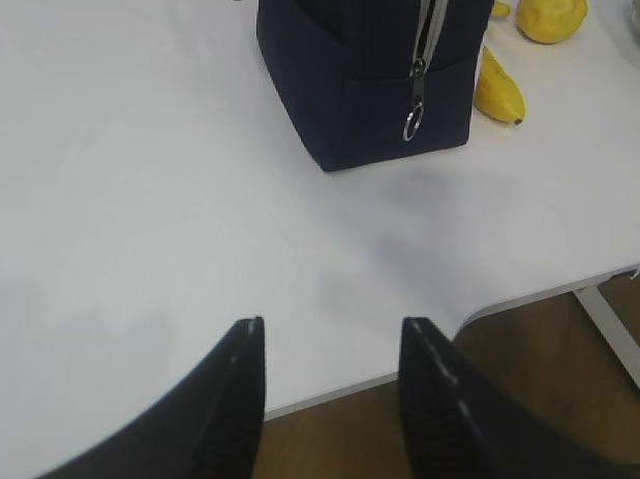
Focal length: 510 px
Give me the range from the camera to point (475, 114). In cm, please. 48.8 cm or so.
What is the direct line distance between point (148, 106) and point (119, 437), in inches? Approximately 17.4 in.
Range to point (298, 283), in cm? Around 36.9 cm.
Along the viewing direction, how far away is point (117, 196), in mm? 407 mm or so.
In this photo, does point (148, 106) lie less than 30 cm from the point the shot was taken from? No
